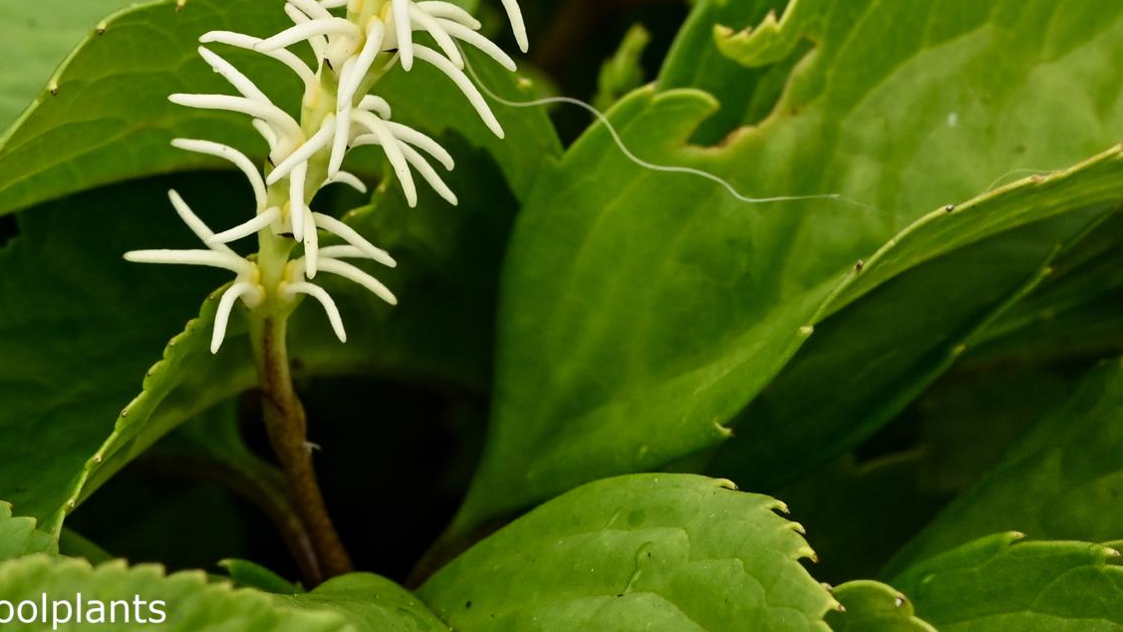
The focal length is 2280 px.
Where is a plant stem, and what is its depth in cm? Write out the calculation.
Position in the image: (294, 441)
Endpoints: (261, 316), (330, 576)
Apparent size = sqrt((330 - 261)^2 + (576 - 316)^2) = 269 px
Physical size ≈ 2.1 cm
Distance = focal length * physical size / apparent size = 2280 * 2.1 / 269 = 17.8 cm
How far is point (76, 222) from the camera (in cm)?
18.9
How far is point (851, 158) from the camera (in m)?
0.186
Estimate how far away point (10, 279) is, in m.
0.186
